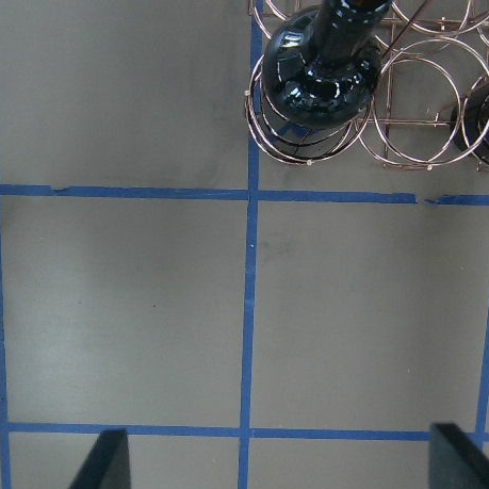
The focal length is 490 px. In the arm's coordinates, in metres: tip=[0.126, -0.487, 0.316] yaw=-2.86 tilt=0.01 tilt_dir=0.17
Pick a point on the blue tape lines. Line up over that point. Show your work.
Blue tape lines: at (247, 320)
Spot straight below the gripper: (256, 286)
Gap right in the image ≈ -0.009 m
Gap up in the image ≈ -0.034 m
Image right, in the arm's axes = (cos(yaw), sin(yaw)) = (cos(-2.86), sin(-2.86)) = (-0.961, -0.278)
Image up, in the arm's axes = (-sin(yaw), cos(yaw)) = (0.278, -0.961)
Move = gap right × image right + gap up × image up = -0.009 × (-0.961, -0.278) + (-0.034) × (0.278, -0.961) = (-0.001, 0.035) m
Goal = tip + move = (0.126, -0.487) + (-0.001, 0.035) = (0.125, -0.452) m
Length of the move = √((-0.001)² + 0.035²) = 0.035 m
Lined up before moving (within 0.02 m)? 0.035 ≥ 0.02, so no
